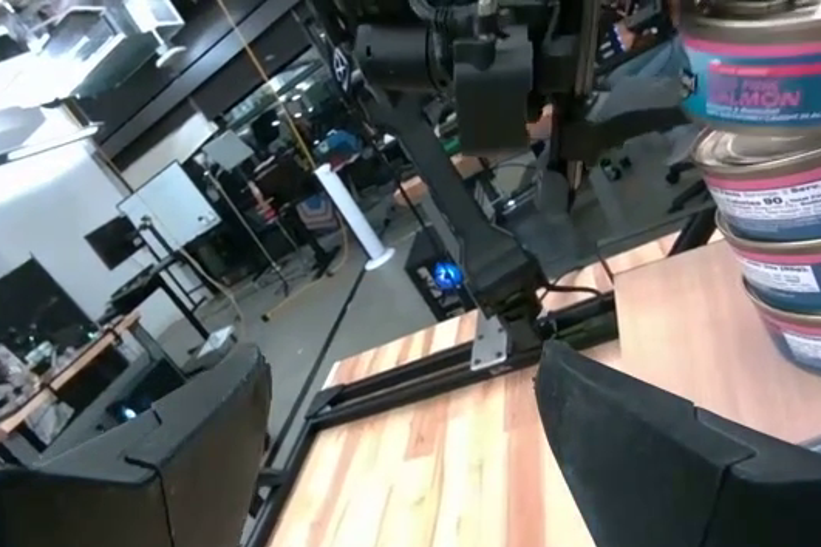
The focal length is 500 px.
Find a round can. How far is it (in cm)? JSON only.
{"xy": [775, 178], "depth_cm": 20.4}
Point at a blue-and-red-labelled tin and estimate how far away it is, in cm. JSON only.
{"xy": [792, 269], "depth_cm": 22.2}
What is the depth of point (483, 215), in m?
0.582
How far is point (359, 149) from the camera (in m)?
4.675
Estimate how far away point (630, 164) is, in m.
2.877
